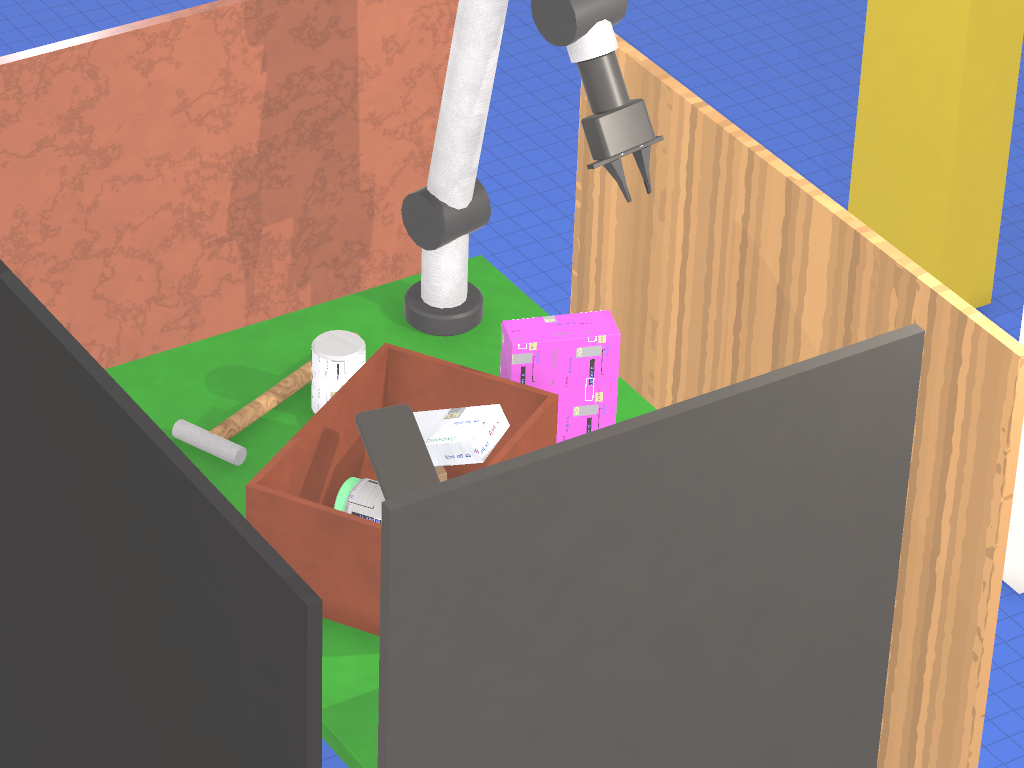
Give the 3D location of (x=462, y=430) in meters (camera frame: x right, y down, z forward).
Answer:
(-0.065, 0.061, 4.922)

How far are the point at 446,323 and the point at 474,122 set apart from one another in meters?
0.332

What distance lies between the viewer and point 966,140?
680.9 centimetres

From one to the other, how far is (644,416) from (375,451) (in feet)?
1.744

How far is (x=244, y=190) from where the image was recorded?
5377 millimetres

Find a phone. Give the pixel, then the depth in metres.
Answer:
[396, 450], 4.897 metres

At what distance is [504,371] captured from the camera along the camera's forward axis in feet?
16.561

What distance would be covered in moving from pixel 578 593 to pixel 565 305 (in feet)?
8.223

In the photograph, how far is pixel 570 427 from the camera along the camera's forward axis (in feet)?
16.664

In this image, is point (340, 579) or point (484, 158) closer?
point (340, 579)

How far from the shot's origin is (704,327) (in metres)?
5.434

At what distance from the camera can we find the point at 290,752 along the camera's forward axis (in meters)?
4.473

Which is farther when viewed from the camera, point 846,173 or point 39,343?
point 846,173

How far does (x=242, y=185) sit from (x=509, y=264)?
180.9 centimetres

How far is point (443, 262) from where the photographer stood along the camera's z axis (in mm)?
5356

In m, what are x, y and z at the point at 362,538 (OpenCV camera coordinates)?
(-0.189, 0.195, 4.743)

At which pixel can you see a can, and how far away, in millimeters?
(334, 363), 5154 millimeters

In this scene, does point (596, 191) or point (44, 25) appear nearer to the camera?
point (596, 191)

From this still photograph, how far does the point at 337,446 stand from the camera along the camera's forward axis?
16.399 ft
